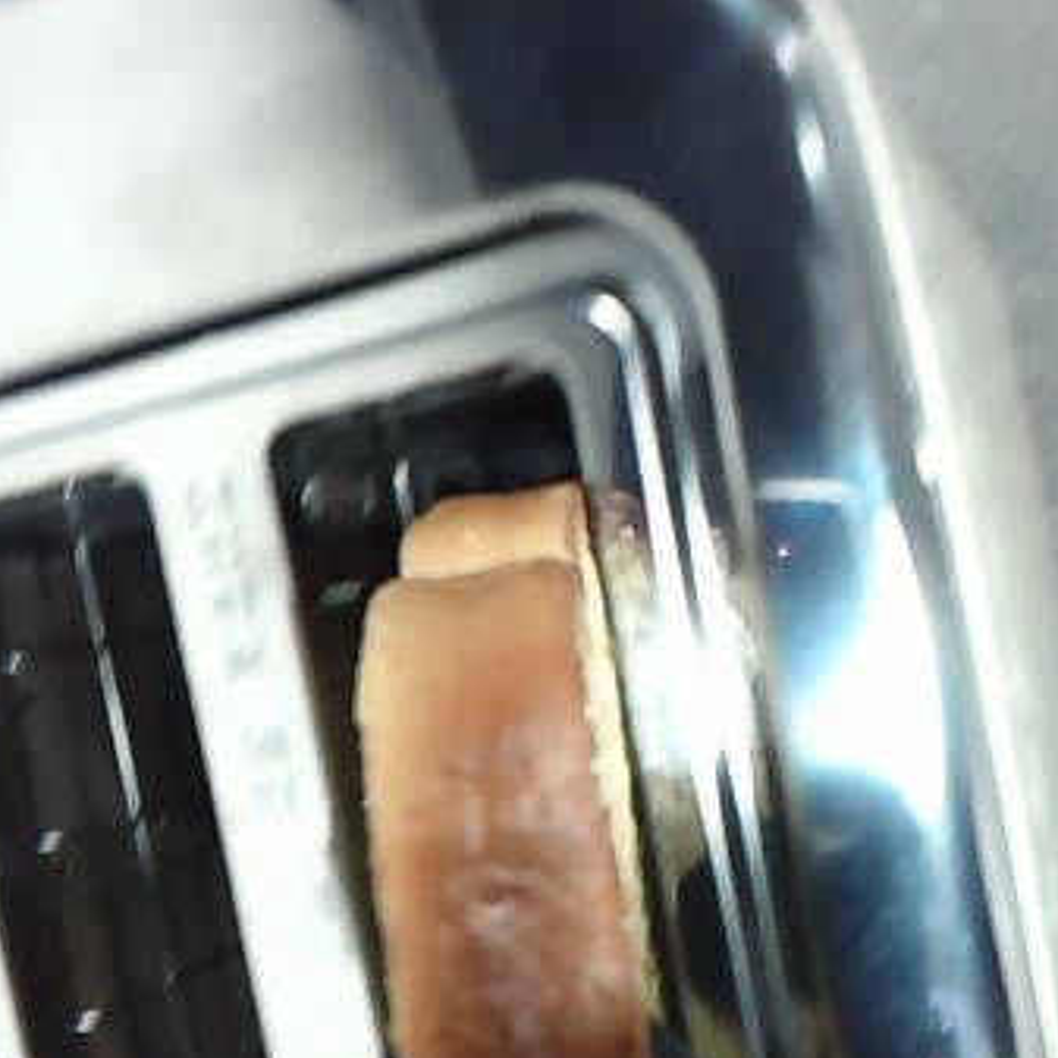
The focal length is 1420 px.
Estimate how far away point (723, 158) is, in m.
0.136
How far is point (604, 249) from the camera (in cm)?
14.1
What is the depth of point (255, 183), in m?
0.154
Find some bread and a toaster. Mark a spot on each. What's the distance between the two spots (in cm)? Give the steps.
Bread: at (503, 858), depth ≈ 9.2 cm
Toaster: at (161, 277), depth ≈ 16.0 cm
Offset in the image plane ≈ 7.1 cm
Depth offset = 16.0 - 9.2 = 6.8 cm
Straight-line distance = sqrt(offset in the image plane^2 + depth offset^2) = sqrt(7.1^2 + 6.8^2) = 9.8 cm
